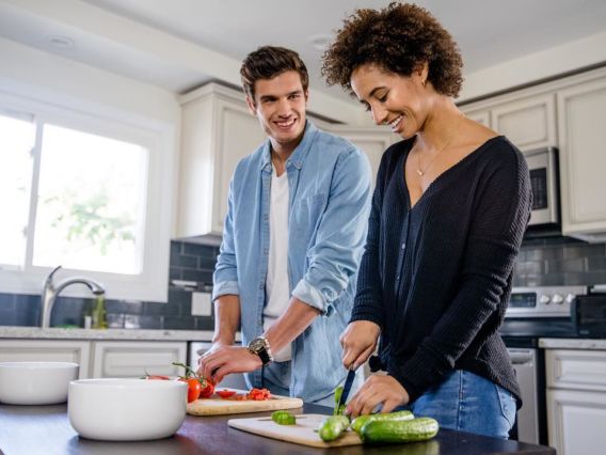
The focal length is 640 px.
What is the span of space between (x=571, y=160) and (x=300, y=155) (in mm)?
2603

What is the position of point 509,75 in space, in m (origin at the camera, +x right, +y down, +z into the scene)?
(1.29, -0.95, 4.00)

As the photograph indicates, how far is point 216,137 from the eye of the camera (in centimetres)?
381

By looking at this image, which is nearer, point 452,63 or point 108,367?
point 452,63

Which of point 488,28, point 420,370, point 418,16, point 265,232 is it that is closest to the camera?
point 420,370

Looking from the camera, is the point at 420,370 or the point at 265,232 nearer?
the point at 420,370

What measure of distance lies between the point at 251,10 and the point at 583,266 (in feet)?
8.08

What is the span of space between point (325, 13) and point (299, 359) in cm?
248

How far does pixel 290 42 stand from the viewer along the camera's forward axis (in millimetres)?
3778

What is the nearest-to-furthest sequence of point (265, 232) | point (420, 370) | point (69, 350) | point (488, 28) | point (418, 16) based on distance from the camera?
point (420, 370) → point (418, 16) → point (265, 232) → point (69, 350) → point (488, 28)

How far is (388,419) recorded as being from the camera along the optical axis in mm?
737

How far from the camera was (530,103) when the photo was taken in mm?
3892

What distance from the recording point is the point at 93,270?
3.61 metres

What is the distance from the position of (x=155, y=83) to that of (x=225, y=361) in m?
2.97

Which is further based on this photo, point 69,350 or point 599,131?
point 599,131

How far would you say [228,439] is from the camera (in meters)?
0.79

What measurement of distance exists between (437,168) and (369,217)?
0.69 feet

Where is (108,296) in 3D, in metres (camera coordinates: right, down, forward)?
(-1.09, 0.39, 3.60)

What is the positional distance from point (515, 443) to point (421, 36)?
0.77 metres

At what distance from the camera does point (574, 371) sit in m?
3.11

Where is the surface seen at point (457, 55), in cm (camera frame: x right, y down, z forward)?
(30, -34, 125)

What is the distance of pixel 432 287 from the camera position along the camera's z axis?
3.61 ft

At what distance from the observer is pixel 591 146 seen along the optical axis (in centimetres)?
361
